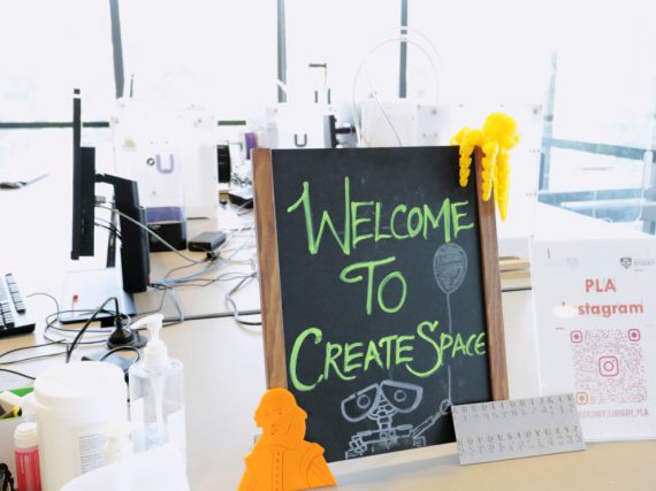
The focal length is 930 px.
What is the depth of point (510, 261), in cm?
204.6
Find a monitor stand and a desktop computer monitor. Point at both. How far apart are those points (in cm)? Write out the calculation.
Monitor stand: at (93, 294), depth ≈ 192.3 cm
Desktop computer monitor: at (85, 236), depth ≈ 177.5 cm
Gap in the image plane ≈ 12.2 cm
Depth gap = 192.3 - 177.5 = 14.8 cm
Straight-line distance = sqrt(gap in the image plane^2 + depth gap^2) = sqrt(12.2^2 + 14.8^2) = 19.2 cm
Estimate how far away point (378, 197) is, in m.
1.300
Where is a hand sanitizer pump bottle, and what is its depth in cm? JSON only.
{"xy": [157, 393], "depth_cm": 124.4}
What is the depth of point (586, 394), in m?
1.329
